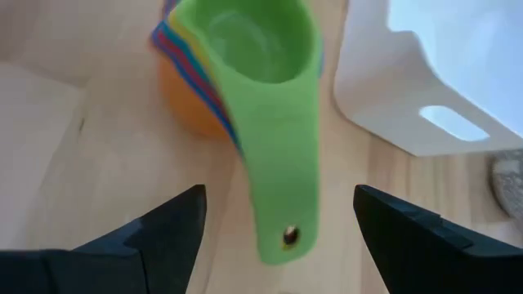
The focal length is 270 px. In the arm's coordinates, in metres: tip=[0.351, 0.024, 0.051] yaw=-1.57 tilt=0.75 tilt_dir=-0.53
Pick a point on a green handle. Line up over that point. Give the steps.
Green handle: at (278, 163)
Where the gripper would land: (283, 194)
Error right in the picture ≈ -0.004 m
Error up in the picture ≈ 0.012 m
Picture right, in the arm's axes = (cos(yaw), sin(yaw)) = (cos(-1.57), sin(-1.57)) = (0.001, -1.000)
Picture up, in the arm's axes = (-sin(yaw), cos(yaw)) = (1.000, 0.001)
Move = error right × picture right + error up × picture up = -0.004 × (0.001, -1.000) + 0.012 × (1.000, 0.001) = (0.012, 0.004) m
Goal = tip + move = (0.351, 0.024) + (0.012, 0.004) = (0.363, 0.028) m
Distance to move = √(0.012² + 0.004²) = 0.013 m
Lined up before the move (within 0.02 m)? 0.013 < 0.02, so yes
